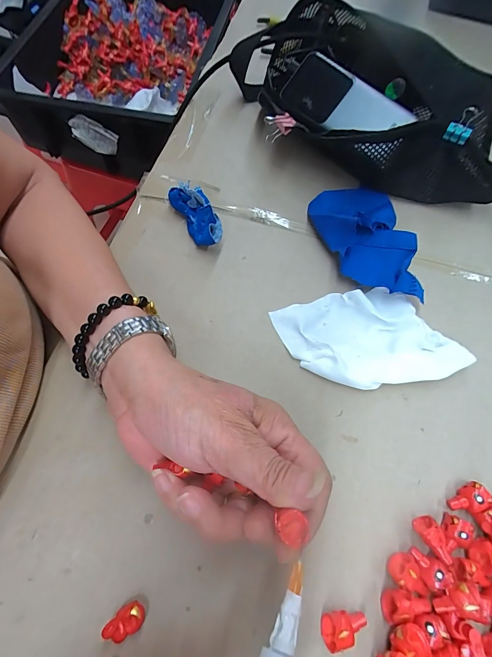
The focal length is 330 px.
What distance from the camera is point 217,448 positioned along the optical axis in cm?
15.8

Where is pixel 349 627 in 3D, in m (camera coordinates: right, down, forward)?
(0.058, 0.167, 0.185)

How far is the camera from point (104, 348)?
0.652ft

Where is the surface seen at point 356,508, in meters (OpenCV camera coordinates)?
(0.072, 0.118, 0.218)

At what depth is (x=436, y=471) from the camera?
0.230 meters

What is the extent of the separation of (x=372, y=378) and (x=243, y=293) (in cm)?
11.9

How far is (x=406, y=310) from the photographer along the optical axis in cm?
26.3

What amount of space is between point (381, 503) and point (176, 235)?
0.867 ft

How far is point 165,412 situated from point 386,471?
0.162 m

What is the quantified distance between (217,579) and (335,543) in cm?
7.6

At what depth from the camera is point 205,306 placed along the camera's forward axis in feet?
0.879

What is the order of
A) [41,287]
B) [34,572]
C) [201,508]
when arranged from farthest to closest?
[41,287] > [34,572] > [201,508]

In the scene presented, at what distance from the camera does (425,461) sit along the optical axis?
0.762ft

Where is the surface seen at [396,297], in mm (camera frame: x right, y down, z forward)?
(121, -25, 268)

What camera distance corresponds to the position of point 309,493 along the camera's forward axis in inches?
5.89

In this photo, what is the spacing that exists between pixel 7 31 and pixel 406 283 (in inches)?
40.00

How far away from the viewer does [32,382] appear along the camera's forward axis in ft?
0.788

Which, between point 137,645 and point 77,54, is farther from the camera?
point 77,54

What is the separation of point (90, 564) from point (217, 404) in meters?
0.131

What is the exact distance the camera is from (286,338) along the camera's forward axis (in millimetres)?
258

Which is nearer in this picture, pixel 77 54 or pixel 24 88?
pixel 24 88

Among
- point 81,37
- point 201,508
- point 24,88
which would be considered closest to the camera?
point 201,508

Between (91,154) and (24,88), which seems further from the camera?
(91,154)
